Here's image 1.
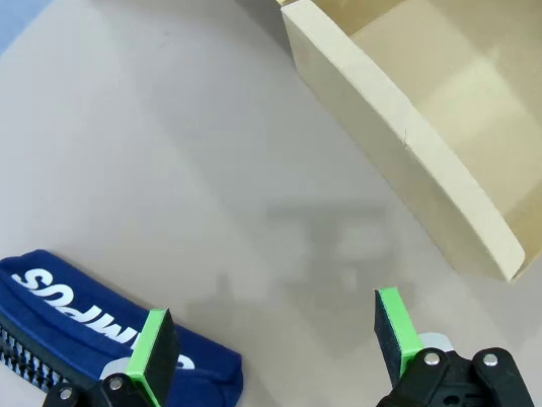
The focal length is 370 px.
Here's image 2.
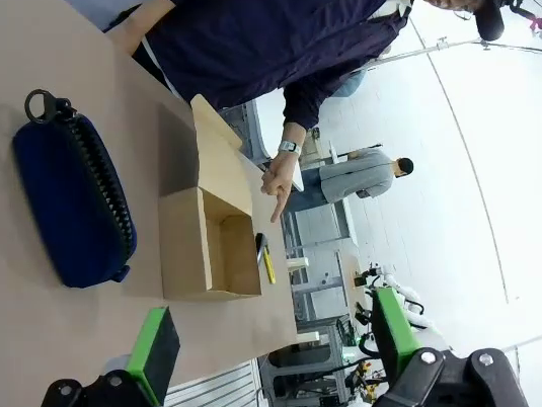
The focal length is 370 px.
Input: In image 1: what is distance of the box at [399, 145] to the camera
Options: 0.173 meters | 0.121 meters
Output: 0.173 meters
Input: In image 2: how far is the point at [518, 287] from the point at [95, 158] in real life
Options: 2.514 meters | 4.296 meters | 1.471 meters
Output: 4.296 meters
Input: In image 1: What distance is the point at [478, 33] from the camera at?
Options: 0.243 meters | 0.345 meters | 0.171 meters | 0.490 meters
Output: 0.243 meters
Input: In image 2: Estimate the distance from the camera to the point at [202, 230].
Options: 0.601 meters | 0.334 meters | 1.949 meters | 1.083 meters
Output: 0.601 meters
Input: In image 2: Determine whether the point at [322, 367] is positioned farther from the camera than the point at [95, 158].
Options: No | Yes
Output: Yes
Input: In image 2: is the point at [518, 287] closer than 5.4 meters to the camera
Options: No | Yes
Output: Yes
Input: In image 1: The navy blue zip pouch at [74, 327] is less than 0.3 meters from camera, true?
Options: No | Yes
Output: Yes
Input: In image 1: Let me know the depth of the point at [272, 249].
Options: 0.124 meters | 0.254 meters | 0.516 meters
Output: 0.254 meters
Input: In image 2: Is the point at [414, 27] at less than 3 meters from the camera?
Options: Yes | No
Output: No
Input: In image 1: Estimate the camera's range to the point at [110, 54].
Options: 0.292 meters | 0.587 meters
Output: 0.292 meters
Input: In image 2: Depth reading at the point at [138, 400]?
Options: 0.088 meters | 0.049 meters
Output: 0.088 meters
